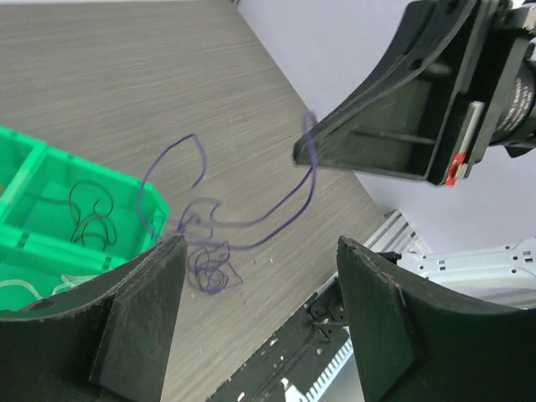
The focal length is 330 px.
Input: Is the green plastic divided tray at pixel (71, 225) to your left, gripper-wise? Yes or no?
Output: yes
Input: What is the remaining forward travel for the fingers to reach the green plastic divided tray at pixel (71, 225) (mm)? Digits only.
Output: 184
